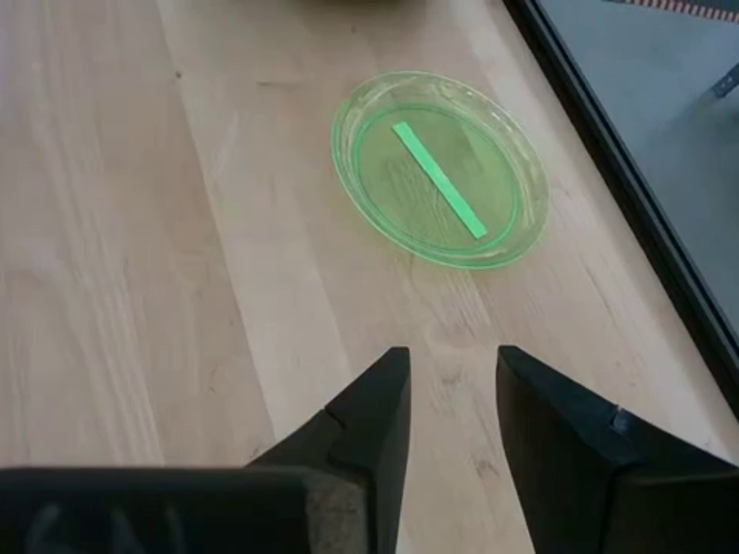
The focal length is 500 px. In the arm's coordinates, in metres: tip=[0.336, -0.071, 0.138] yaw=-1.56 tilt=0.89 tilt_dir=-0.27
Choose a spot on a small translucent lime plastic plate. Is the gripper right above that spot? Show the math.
Small translucent lime plastic plate: at (439, 170)
Going straight down, the gripper lands at: (320, 461)
Gap right in the image ≈ 0.067 m
Gap up in the image ≈ 0.192 m
Image right, in the arm's axes = (cos(yaw), sin(yaw)) = (cos(-1.56), sin(-1.56)) = (0.011, -1.000)
Image up, in the arm's axes = (-sin(yaw), cos(yaw)) = (1.000, 0.011)
Move = gap right · image right + gap up · image up = 0.067 · (0.011, -1.000) + 0.192 · (1.000, 0.011) = (0.193, -0.065) m
Target = tip + move = (0.336, -0.071) + (0.193, -0.065) = (0.529, -0.136) m
Distance to move = √(0.193² + (-0.065)²) = 0.204 m
Lined up (within 0.02 m)? 0.204 ≥ 0.02, so no
